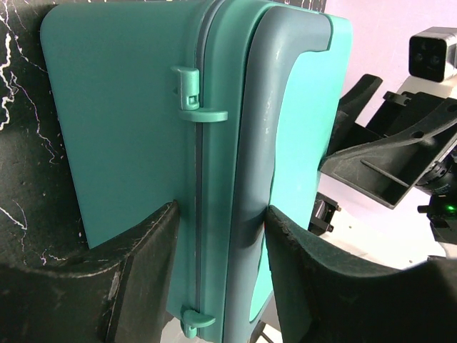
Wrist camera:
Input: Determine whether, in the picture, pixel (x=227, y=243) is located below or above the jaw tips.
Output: Below
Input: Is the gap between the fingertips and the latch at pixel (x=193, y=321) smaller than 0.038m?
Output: No
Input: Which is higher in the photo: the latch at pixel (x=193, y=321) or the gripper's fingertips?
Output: The gripper's fingertips
